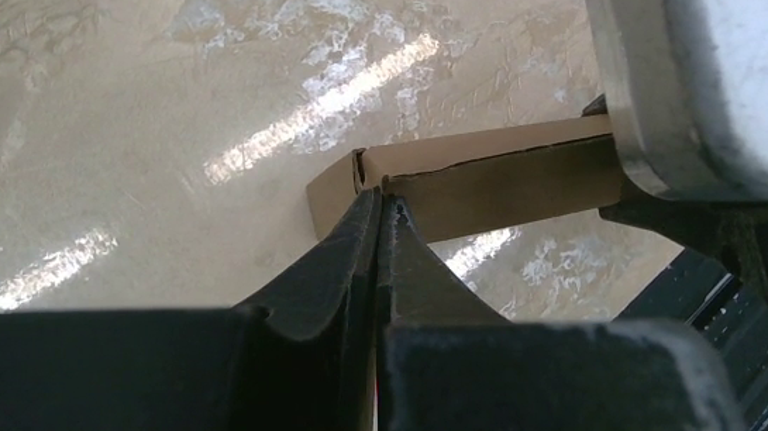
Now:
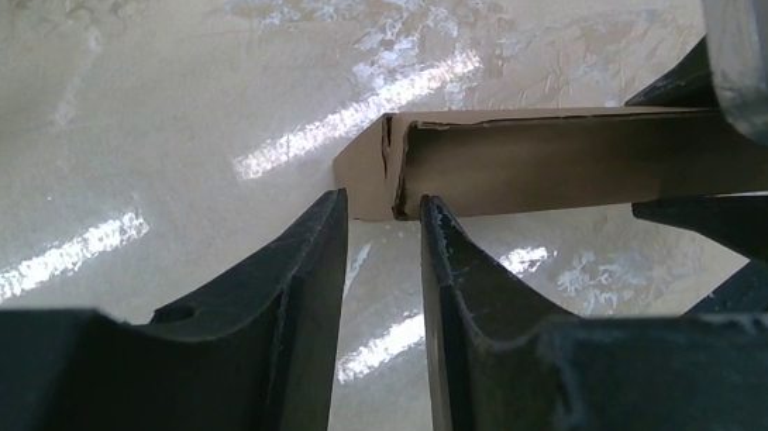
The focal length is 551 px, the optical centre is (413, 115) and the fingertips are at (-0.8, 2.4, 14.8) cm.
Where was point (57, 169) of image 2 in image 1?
[5, 218]
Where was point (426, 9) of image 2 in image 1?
[371, 17]
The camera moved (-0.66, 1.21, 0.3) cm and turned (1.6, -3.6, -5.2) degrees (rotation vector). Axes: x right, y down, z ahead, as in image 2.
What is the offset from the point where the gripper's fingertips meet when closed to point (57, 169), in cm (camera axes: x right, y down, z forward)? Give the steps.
Match in image 1: (5, 218)
Lens distortion: small
Without the rotation = (5, 218) rotated by (-1.6, 3.6, 5.2) degrees = (47, 195)
Parallax in y = 195 - 169 = 26 px
Pixels from centre = 195 - 115 = 80 px
Depth = (focal length * move down - pixels from centre * move ahead) / parallax = (551 * 1.21 - 80 * 0.3) / 26 = (666.71 - 24) / 26 = 642.71 / 26 = 24.7 cm
Right of the camera ≈ -16.2 cm
Down from the camera ≈ 2.4 cm
From the fingertips = (right, down, depth) - fingertips = (-16.2, 2.4, 24.7) - (-0.8, 2.4, 14.8) = (-15.4, 0.0, 9.9) cm
Between the fingers? no
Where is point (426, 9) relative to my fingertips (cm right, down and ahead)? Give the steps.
Match in image 1: (371, 17)
Lens distortion: small
Without the rotation = (371, 17) rotated by (-1.6, 3.6, 5.2) degrees = (414, 31)
Parallax in y = 31 - 9 = 22 px
Pixels from centre = 31 - 115 = -84 px
Depth = (focal length * move down - pixels from centre * move ahead) / parallax = (551 * 1.21 - (-84) * 0.3) / 22 = (666.71 - (-25.2)) / 22 = 691.91 / 22 = 31.5 cm
Right of the camera = (x - centre x) * depth / focal length = (426 - 413) * 31.5 / 551 = 0.7 cm
Down from the camera = (y - centre y) * depth / focal length = (9 - 115) * 31.5 / 551 = -6.1 cm
From the fingertips = (right, down, depth) - fingertips = (0.7, -6.1, 31.5) - (-0.8, 2.4, 14.8) = (1.5, -8.5, 16.7) cm
Between the fingers? no
